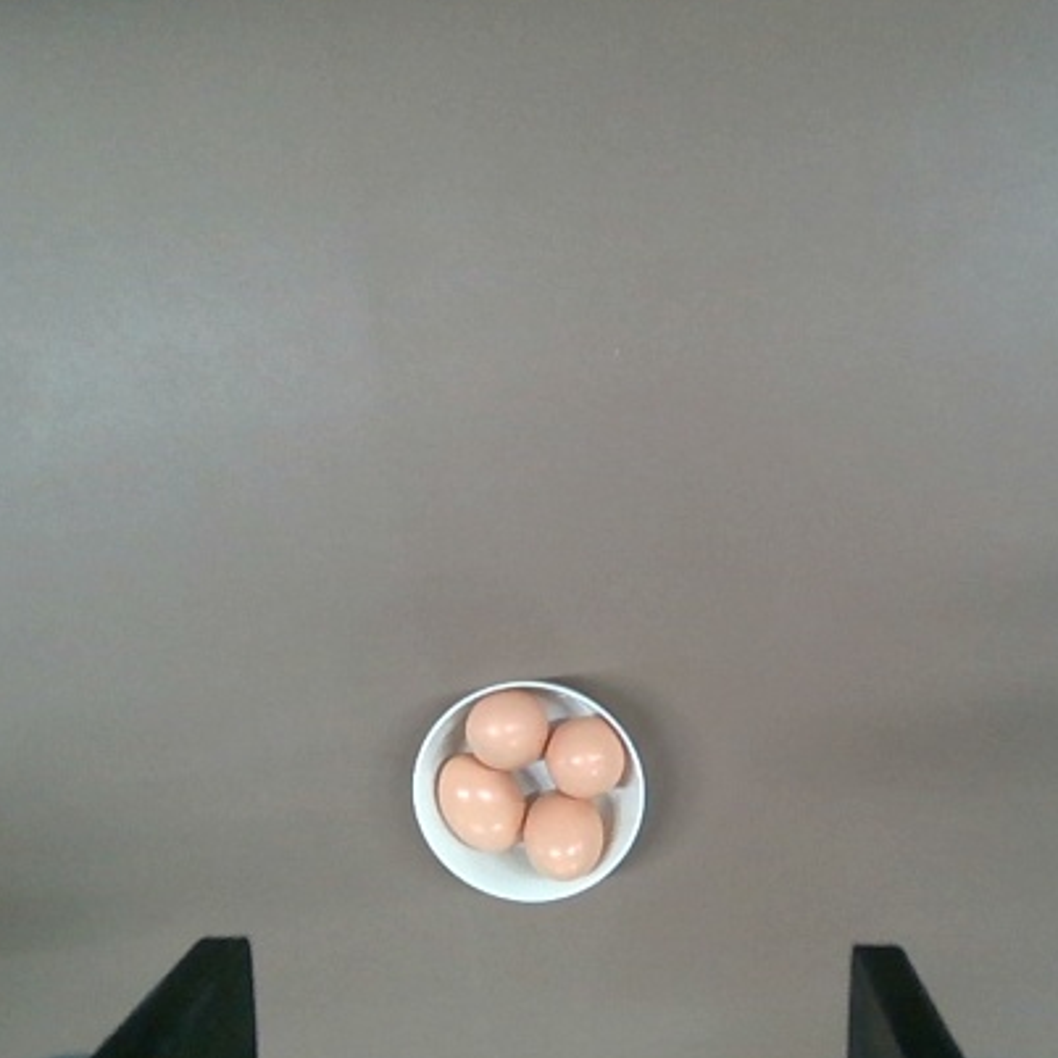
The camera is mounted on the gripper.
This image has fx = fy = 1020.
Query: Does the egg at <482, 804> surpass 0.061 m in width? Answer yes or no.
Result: No.
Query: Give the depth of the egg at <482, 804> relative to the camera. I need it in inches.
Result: About 20.5 in.
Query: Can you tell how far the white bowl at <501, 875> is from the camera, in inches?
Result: Maybe 21.1 in.
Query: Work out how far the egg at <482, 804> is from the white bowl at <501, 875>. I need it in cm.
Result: About 4.4 cm apart.
